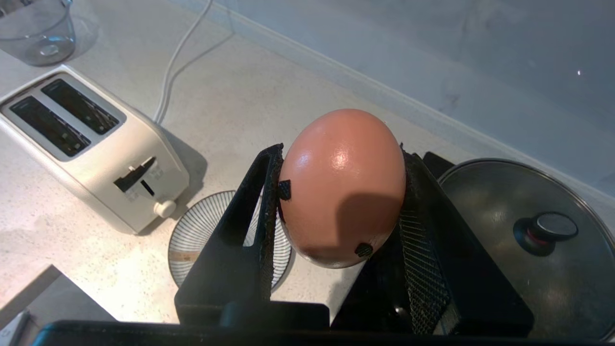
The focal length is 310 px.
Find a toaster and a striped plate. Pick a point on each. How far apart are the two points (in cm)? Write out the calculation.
Toaster: at (92, 144), depth: about 37.9 cm
Striped plate: at (192, 240), depth: about 47.6 cm
Offset in the image plane: about 16.4 cm
Depth offset = 47.6 - 37.9 = 9.7 cm
Total distance = sqrt(offset in the image plane^2 + depth offset^2) = sqrt(16.4^2 + 9.7^2) = 19.1 cm
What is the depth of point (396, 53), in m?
0.575
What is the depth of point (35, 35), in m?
0.608
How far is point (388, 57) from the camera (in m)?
0.591
